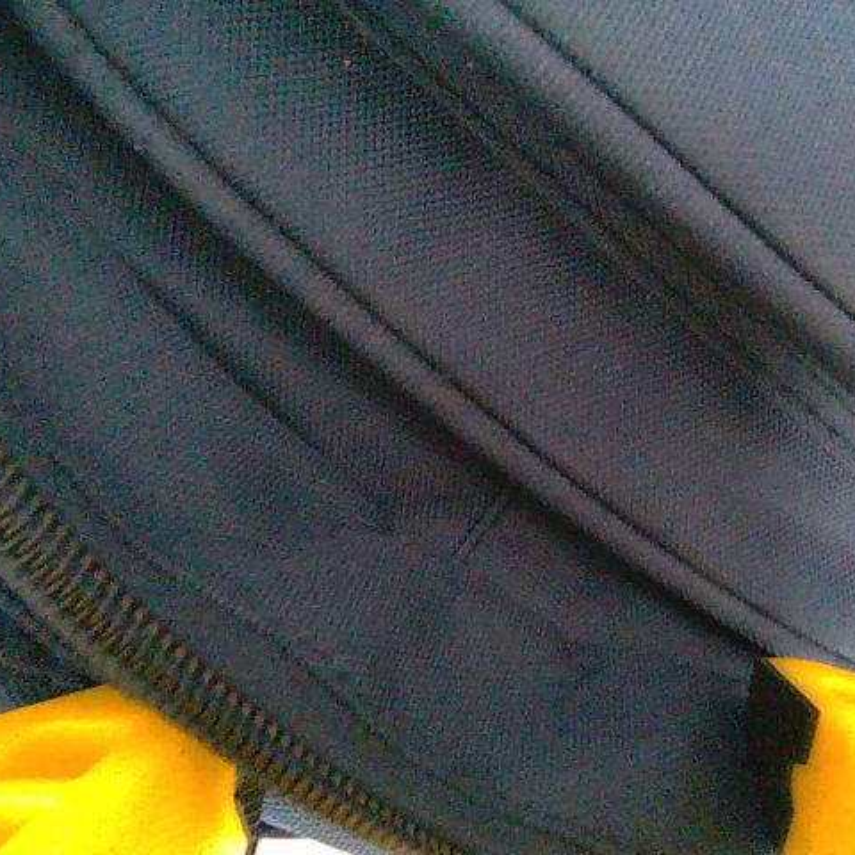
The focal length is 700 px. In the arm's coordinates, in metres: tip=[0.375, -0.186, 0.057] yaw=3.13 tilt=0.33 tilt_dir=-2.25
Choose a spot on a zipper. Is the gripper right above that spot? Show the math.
Zipper: pixel (159, 667)
Spot straight below the gripper: (514, 689)
Error right in the image ≈ -0.039 m
Error up in the image ≈ 0.016 m
Image right, in the arm's axes = (cos(yaw), sin(yaw)) = (cos(3.13), sin(3.13)) = (-1.000, 0.012)
Image up, in the arm's axes = (-sin(yaw), cos(yaw)) = (-0.012, -1.000)
Move = error right × image right + error up × image up = -0.039 × (-1.000, 0.012) + 0.016 × (-0.012, -1.000) = (0.039, -0.016) m
New position = tip + move = (0.375, -0.186) + (0.039, -0.016) = (0.414, -0.202) m
Distance to move = √(0.039² + (-0.016)²) = 0.042 m
Lined up (within 0.02 m)? 0.042 ≥ 0.02, so no
